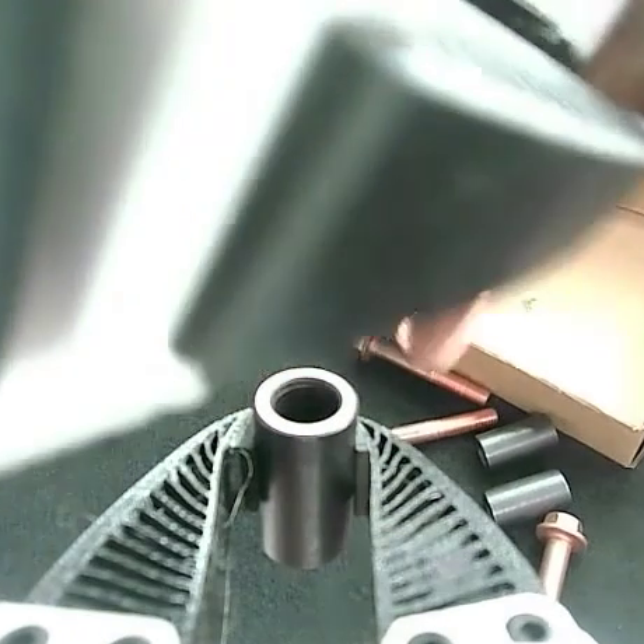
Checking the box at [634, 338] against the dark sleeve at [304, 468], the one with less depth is the dark sleeve.
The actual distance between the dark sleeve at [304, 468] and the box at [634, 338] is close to 27.9 cm.
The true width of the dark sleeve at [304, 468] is 2.0 cm.
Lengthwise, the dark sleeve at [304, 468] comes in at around 4.3 cm.
